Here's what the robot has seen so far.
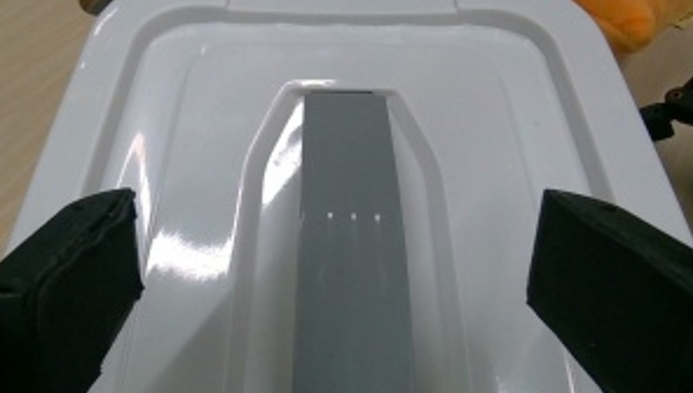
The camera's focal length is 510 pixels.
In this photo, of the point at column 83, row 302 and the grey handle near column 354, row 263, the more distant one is the grey handle near column 354, row 263.
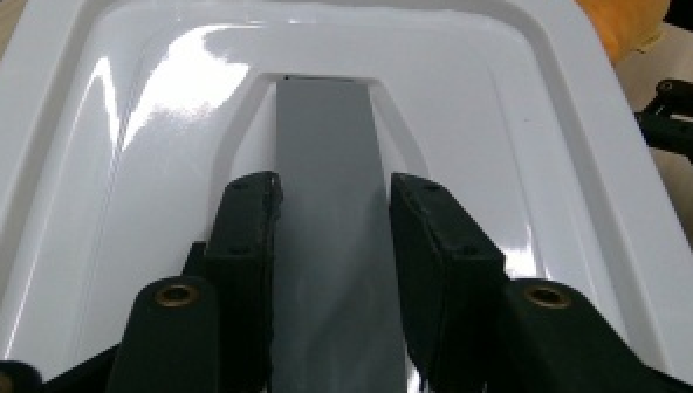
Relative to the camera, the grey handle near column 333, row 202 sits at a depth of 10.7 cm.
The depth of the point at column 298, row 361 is 8.8 cm.
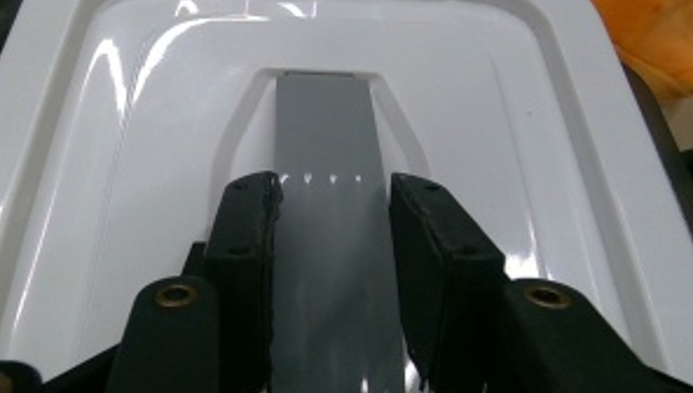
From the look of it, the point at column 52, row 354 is 9.1 cm from the camera.
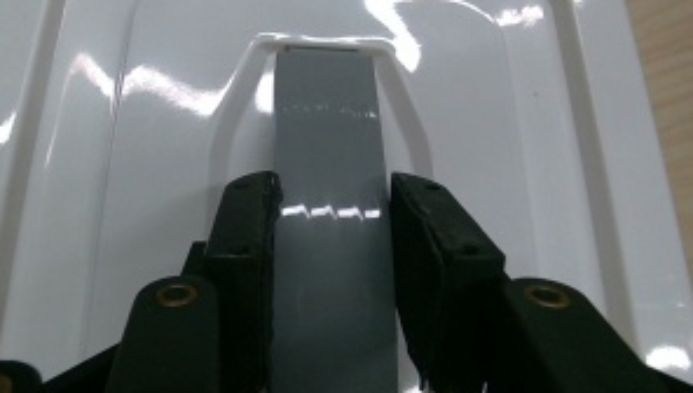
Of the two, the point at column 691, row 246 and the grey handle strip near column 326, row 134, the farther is the point at column 691, row 246.
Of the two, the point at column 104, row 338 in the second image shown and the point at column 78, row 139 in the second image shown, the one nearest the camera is the point at column 104, row 338 in the second image shown.
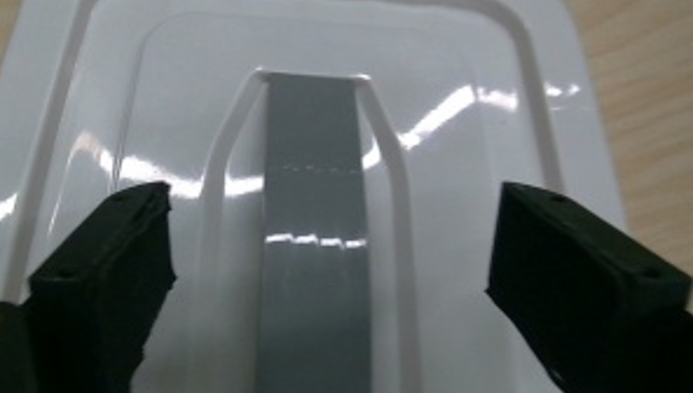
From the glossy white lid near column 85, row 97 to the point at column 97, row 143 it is 1.6 cm.
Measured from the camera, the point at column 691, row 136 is 17.6 cm away.
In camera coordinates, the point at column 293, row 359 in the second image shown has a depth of 8.8 cm.
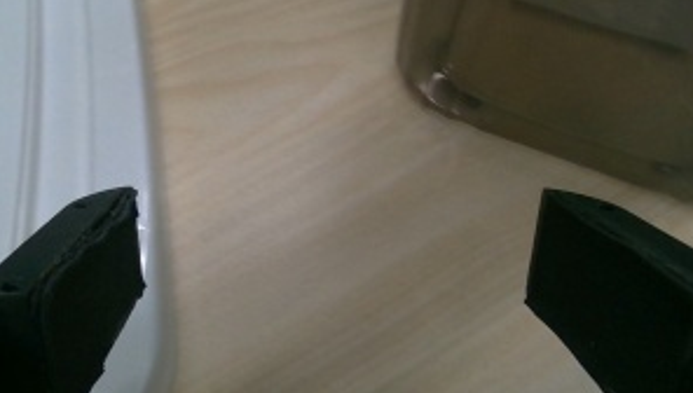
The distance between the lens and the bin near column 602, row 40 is 18.2 cm.
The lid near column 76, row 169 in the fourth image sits 14.9 cm from the camera.
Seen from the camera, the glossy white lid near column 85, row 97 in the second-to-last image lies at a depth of 13.8 cm.
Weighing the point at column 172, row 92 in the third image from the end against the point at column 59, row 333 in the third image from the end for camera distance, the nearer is the point at column 59, row 333 in the third image from the end.
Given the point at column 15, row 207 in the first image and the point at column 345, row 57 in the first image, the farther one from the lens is the point at column 15, row 207 in the first image.
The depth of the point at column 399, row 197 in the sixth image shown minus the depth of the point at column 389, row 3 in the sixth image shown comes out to -4.4 cm.
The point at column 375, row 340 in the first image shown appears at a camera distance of 10.9 cm.
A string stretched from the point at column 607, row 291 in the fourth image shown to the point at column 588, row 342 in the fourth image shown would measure 11.8 cm.
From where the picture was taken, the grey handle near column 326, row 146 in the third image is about 11.7 cm away.
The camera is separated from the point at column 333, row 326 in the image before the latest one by 11.7 cm.
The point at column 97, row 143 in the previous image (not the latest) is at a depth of 13.4 cm.
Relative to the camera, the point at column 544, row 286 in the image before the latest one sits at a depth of 8.7 cm.
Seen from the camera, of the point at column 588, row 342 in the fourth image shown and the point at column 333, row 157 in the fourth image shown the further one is the point at column 333, row 157 in the fourth image shown.
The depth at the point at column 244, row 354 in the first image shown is 12.3 cm.
